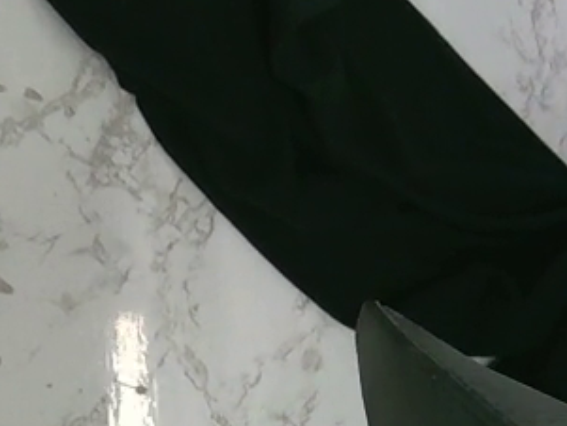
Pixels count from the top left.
Work out whether the point at <129, 59> or the point at <498, 155> is the more distant one.
Probably the point at <498, 155>.

distance from camera to the point at <80, 206>, in millimeters?
340 mm from the camera.

Determine whether the point at <16, 404> is positioned farther from the camera than the point at <296, 262>. Write 1 for yes and 0 for no.
0

At what distance from the camera does the point at <83, 404> appear, in millimeters?
Estimated at 333 mm.

Let me know the depth of the point at <38, 76>. (Unit: millimeters)
Estimated at 335 mm.

